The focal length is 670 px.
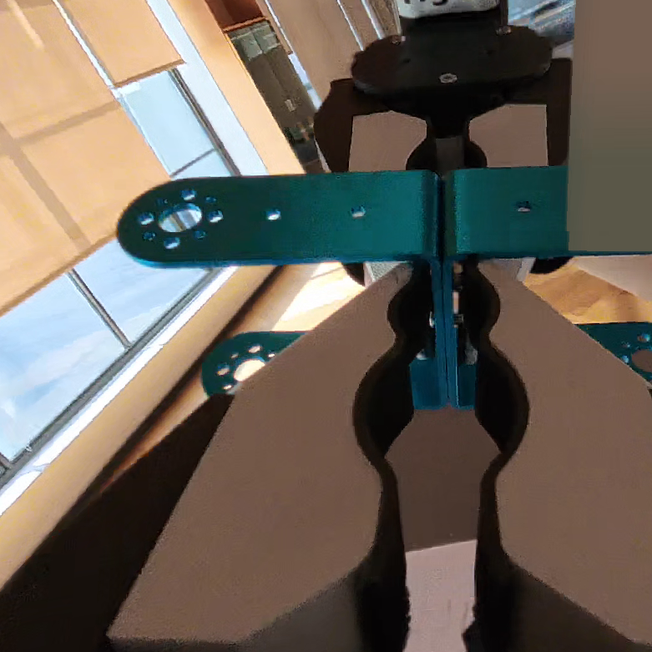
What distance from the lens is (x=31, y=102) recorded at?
470.3 cm

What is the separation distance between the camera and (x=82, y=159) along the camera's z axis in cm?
488.9

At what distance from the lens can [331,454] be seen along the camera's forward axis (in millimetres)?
87

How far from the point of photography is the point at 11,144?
4486 mm

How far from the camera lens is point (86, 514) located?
0.279ft
